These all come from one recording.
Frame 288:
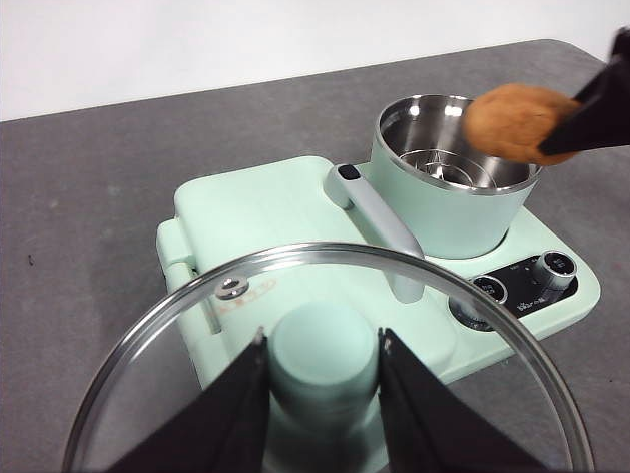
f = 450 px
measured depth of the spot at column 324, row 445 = 115 millimeters.
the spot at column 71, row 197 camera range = 531 millimeters.
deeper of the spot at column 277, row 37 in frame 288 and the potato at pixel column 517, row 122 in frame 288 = The spot at column 277, row 37 in frame 288.
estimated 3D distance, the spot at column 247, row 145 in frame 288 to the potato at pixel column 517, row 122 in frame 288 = 398 millimeters.
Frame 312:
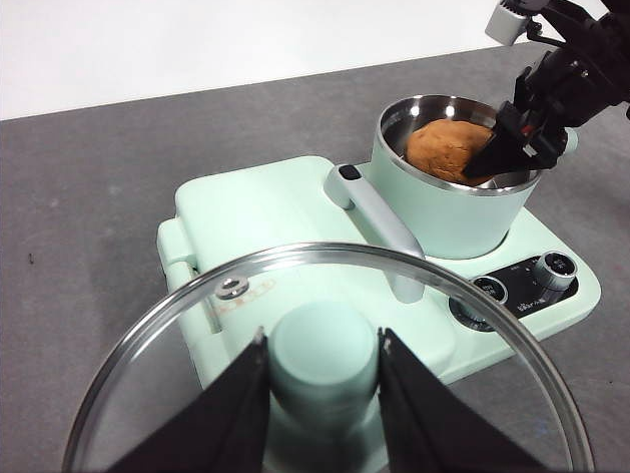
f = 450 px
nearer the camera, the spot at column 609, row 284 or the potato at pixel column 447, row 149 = The potato at pixel column 447, row 149.
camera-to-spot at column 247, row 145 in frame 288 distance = 631 millimeters.
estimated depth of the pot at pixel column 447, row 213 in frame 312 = 390 millimeters.
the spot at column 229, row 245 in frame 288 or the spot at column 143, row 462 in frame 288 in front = The spot at column 143, row 462 in frame 288.
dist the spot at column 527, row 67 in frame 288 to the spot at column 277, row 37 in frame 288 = 490 millimeters.
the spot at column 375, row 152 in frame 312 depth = 433 millimeters.
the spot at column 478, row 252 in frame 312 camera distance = 425 millimeters.
